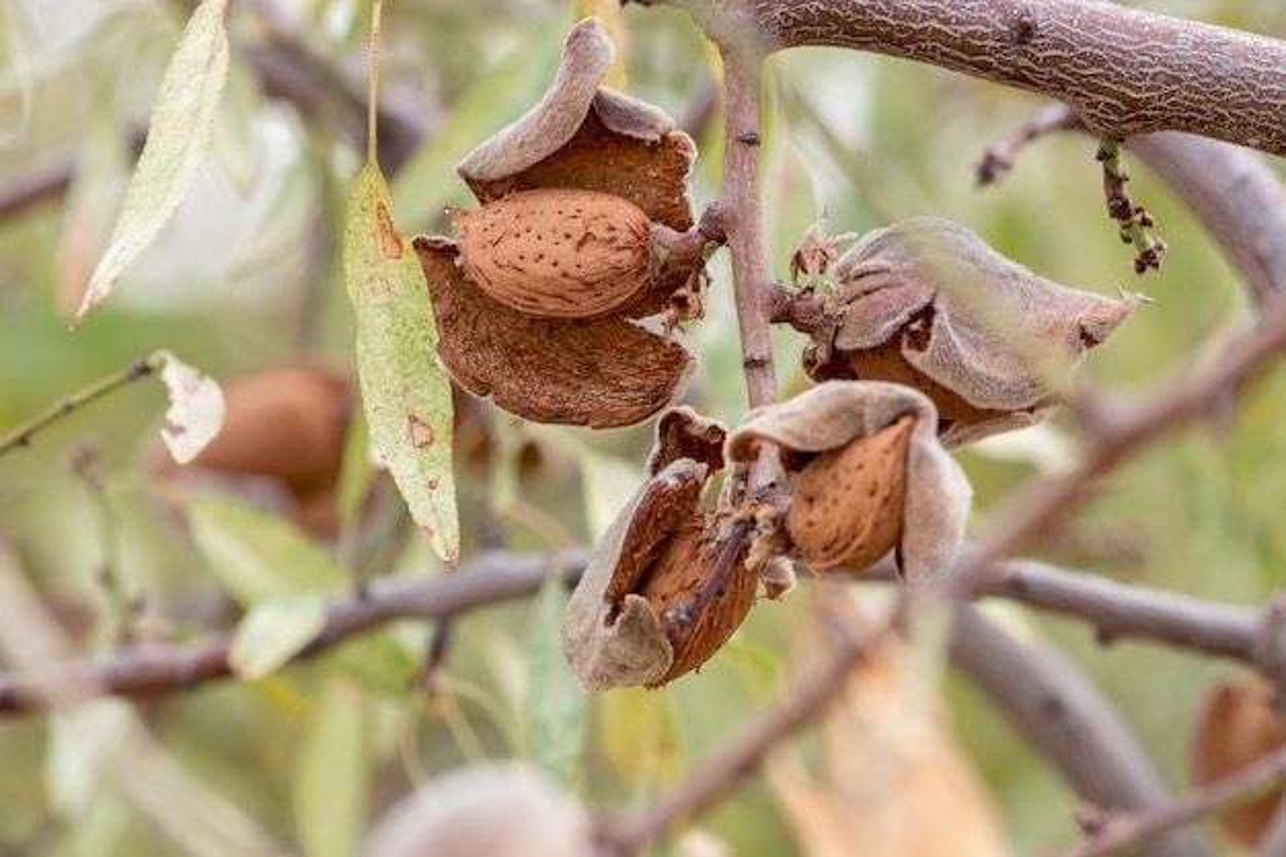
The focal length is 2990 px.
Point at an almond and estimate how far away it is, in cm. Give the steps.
Location: (557, 251)
Edges: (459, 245), (652, 257)
Size in pixels = sqrt((652 - 459)**2 + (257 - 245)**2) = 193 px
Real size ~ 3.1 cm
Depth = focal length * real size / size in pixels = 2990 * 3.1 / 193 = 48.0 cm
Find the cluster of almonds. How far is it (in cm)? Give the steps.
Location: (835, 444)
Edges: (415, 241), (970, 494)
Size in pixels = sqrt((970 - 415)**2 + (494 - 241)**2) = 610 px
Real size ~ 9.6 cm
Depth = focal length * real size / size in pixels = 2990 * 9.6 / 610 = 47.1 cm
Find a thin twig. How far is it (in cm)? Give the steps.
Location: (748, 233)
Edges: (736, 44), (765, 483)
Size in pixels = sqrt((765 - 736)**2 + (483 - 44)**2) = 440 px
Real size ~ 6.7 cm
Depth = focal length * real size / size in pixels = 2990 * 6.7 / 440 = 45.5 cm
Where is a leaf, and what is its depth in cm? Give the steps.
Location: (401, 364)
Edges: (368, 163), (442, 557)
Size in pixels = sqrt((442 - 368)**2 + (557 - 163)**2) = 401 px
Real size ~ 6.6 cm
Depth = focal length * real size / size in pixels = 2990 * 6.6 / 401 = 49.2 cm
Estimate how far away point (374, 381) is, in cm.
49.3
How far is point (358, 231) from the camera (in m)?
0.499
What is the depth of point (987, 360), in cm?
47.2
